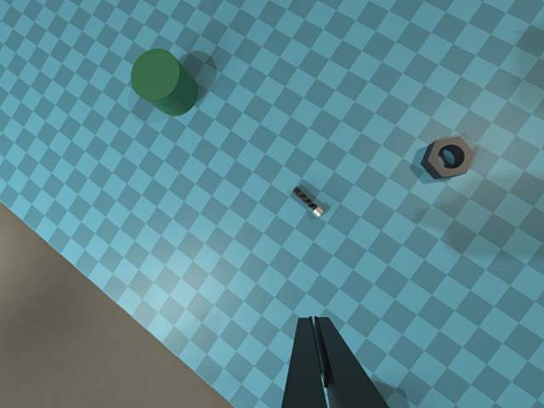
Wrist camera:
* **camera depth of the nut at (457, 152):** 187 mm
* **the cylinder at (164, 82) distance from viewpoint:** 199 mm
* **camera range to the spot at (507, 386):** 181 mm
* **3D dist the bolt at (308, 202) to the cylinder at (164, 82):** 140 mm
